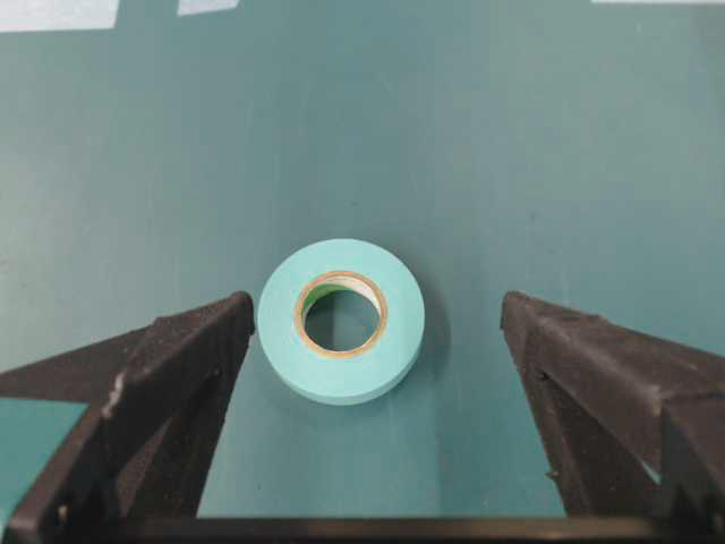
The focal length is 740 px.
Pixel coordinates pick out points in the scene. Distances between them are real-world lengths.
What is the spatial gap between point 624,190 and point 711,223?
0.031 metres

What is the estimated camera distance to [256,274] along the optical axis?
0.253 meters

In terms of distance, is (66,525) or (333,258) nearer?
(66,525)

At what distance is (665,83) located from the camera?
0.914 ft

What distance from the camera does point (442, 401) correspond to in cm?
23.3

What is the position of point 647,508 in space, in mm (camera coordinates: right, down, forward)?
(46, 36, 116)

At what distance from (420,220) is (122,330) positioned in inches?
4.27

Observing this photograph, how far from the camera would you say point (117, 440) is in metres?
0.090

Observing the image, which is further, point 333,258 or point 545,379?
point 333,258

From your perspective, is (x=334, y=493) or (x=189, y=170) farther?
(x=189, y=170)

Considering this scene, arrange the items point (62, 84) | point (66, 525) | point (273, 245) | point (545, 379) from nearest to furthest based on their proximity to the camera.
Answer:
point (66, 525), point (545, 379), point (273, 245), point (62, 84)

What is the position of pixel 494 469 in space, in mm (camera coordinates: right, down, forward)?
(41, 57, 224)

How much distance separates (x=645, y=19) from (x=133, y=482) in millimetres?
266

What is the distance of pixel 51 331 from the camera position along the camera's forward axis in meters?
0.247

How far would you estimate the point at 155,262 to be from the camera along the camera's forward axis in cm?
25.6

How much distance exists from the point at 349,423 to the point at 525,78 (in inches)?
5.82

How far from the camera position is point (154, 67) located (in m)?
0.290

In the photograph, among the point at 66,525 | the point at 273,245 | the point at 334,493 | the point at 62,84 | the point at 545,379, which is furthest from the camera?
the point at 62,84

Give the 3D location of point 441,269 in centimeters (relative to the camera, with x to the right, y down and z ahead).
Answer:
(2.8, -0.5, 25.1)

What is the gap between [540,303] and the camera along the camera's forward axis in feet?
0.460

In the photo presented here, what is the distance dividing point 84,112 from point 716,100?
23.9 cm

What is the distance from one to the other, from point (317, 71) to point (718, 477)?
239mm

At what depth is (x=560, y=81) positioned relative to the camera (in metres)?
0.281
